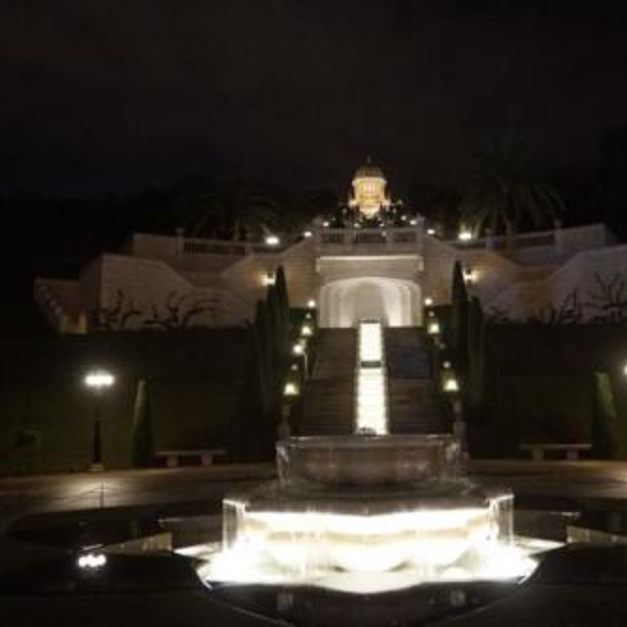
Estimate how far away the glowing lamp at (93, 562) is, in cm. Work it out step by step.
Opposite edges: (76, 561), (107, 562)
Actual size ≈ 39.9 cm
Size in the image = √((107 − 76)² + (562 − 561)²) = 31 px
Focal length ≈ 820 px
Distance from the camera = focal length × actual size / size in the image = 820 × 39.9 / 31 = 1055.4 cm
